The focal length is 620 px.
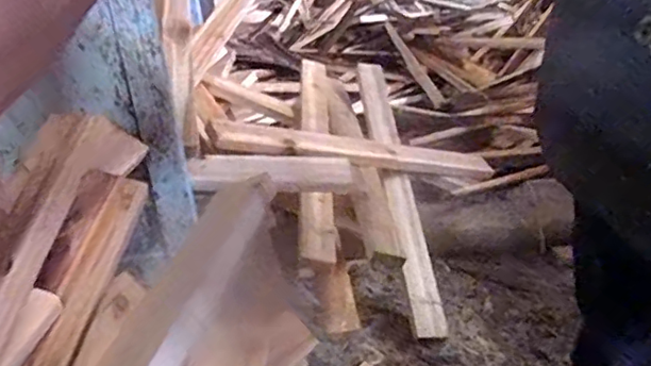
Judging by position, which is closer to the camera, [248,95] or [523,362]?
[523,362]

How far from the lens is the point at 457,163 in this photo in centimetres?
95.7

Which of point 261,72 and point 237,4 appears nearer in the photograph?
point 237,4

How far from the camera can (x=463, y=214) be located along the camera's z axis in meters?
0.94

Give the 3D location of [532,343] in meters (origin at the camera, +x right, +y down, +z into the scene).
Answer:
(0.247, 0.191, 0.741)

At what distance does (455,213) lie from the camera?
94.3cm

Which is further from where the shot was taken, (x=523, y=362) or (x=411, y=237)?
(x=411, y=237)

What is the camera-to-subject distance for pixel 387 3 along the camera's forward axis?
1.76m

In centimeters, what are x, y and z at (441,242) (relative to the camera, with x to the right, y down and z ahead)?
(17.3, 8.7, 92.0)

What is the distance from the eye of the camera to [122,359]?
33.9 cm

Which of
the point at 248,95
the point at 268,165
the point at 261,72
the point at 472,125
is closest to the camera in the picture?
the point at 268,165

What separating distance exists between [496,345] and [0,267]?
21.89 inches

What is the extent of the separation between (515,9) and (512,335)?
43.32 inches

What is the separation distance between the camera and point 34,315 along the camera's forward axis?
437mm

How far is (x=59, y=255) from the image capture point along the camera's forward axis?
1.580 ft

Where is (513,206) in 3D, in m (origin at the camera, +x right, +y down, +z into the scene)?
(0.283, 0.036, 0.935)

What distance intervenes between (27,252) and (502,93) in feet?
3.20

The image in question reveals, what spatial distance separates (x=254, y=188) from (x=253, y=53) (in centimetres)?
107.1

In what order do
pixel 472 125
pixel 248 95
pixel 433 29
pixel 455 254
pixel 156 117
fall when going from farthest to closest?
1. pixel 433 29
2. pixel 472 125
3. pixel 248 95
4. pixel 455 254
5. pixel 156 117

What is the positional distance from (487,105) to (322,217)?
0.58 metres

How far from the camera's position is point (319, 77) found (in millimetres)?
1060

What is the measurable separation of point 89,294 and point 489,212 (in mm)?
633

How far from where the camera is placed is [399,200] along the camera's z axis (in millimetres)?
884
